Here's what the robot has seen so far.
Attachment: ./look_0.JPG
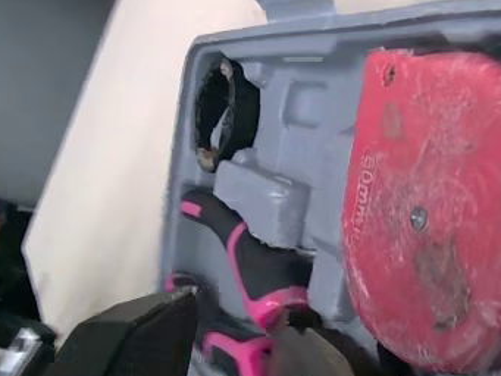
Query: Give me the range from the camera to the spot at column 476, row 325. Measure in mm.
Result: 88 mm
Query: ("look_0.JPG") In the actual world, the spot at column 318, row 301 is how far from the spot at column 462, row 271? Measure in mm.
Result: 63 mm
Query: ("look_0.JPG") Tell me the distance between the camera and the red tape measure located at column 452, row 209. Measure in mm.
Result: 94 mm
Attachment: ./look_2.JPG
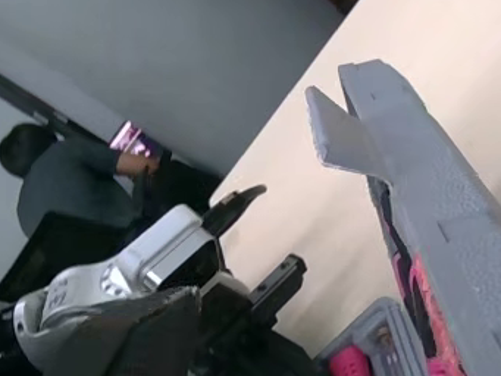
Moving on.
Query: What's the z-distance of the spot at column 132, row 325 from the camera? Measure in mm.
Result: 76 mm
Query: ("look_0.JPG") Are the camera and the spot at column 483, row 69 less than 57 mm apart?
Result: no
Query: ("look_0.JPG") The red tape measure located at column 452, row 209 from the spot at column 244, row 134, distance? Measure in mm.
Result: 112 mm
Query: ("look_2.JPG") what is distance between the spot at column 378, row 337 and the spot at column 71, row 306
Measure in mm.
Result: 208 mm
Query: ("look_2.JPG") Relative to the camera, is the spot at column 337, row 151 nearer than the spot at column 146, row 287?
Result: yes
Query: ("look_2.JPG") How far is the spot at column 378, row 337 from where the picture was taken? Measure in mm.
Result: 285 mm
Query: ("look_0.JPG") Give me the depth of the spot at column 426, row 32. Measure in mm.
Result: 112 mm
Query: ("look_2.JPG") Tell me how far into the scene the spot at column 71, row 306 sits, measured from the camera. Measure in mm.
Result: 390 mm
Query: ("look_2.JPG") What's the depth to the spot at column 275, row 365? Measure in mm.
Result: 291 mm
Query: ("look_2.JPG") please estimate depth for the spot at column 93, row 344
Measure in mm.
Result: 72 mm
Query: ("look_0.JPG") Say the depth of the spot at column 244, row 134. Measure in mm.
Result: 198 mm
